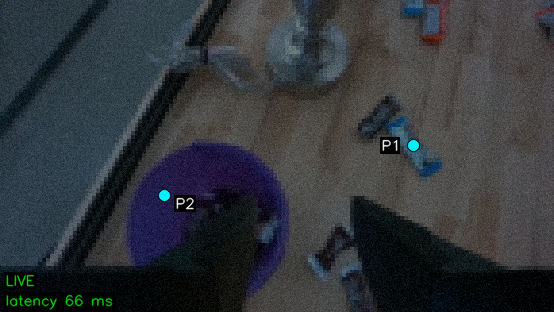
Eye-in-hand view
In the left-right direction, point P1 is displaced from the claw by 18 centimeters right.
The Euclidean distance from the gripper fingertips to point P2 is 23 centimeters.
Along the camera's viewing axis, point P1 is 39 centimeters out.
